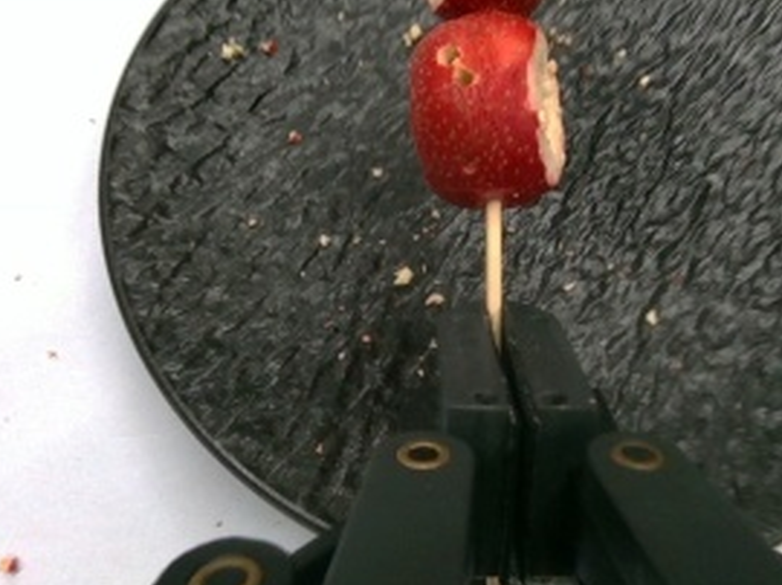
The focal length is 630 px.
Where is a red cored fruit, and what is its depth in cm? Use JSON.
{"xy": [485, 94], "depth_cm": 9.0}
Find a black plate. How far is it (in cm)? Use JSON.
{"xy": [728, 256], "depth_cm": 16.1}
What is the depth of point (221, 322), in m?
0.138
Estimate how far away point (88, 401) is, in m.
0.148
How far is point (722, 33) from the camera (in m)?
0.184
